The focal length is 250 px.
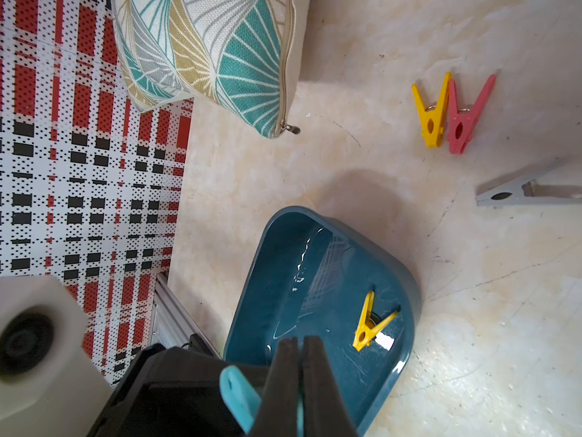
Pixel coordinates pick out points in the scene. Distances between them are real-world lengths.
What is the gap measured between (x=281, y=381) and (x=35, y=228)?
575 millimetres

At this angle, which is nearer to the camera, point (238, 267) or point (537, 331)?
point (537, 331)

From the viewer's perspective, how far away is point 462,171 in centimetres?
19.8

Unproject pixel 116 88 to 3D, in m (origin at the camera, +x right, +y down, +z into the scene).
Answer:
(-0.322, -0.224, 0.465)

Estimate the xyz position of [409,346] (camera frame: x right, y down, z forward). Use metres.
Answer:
(0.078, 0.079, 0.163)

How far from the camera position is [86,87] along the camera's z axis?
434 mm

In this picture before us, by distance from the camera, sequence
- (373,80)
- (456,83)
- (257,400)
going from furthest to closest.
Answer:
(373,80)
(456,83)
(257,400)

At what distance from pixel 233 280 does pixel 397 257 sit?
0.269m

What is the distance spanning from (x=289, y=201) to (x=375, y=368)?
0.647 feet

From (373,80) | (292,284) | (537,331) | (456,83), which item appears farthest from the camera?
(292,284)

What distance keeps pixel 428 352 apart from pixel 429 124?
0.182m

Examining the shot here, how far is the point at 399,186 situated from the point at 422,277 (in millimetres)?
79

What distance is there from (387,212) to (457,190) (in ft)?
0.195

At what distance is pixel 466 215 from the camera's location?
0.196 meters

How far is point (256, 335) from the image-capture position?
1.064 ft

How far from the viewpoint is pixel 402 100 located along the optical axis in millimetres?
229

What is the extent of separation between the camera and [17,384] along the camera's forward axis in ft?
0.258

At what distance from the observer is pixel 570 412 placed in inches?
6.18

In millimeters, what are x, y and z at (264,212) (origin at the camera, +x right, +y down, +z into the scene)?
(-38, -8, 359)

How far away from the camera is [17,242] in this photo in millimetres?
430

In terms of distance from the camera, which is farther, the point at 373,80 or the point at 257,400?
the point at 373,80

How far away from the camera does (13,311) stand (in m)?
0.078

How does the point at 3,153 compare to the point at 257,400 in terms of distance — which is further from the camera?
the point at 3,153
